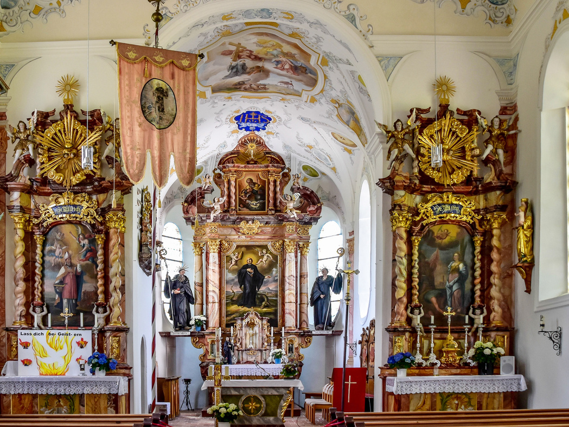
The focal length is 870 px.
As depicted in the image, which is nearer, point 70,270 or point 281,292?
point 70,270

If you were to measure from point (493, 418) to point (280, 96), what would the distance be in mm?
12367

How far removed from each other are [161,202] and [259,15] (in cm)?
856

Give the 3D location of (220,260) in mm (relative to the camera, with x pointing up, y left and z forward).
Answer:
(-1358, 1845, 25144)

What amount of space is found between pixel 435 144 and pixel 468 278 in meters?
2.34

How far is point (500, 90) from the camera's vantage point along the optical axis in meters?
15.1

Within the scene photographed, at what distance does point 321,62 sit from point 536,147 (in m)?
5.24

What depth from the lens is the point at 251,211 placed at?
25391mm

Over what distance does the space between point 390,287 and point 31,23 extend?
7706 mm

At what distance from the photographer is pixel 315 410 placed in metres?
19.5

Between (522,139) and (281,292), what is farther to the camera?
(281,292)

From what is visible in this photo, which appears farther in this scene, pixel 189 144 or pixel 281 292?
pixel 281 292

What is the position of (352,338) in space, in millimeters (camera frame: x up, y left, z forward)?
(-3172, -1733, 22398)

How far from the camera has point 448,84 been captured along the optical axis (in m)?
15.2

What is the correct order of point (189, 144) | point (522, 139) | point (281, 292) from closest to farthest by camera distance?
1. point (189, 144)
2. point (522, 139)
3. point (281, 292)

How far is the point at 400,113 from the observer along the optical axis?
15.3 meters

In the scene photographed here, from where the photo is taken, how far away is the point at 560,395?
40.9ft

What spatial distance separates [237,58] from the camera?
1802cm

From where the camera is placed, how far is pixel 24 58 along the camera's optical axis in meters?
14.9

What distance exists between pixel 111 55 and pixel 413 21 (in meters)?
5.30

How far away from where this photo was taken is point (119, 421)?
9233 mm

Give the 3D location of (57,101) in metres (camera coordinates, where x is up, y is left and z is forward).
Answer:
(1.93, 3.91, 14.91)

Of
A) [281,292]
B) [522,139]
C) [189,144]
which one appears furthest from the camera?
[281,292]
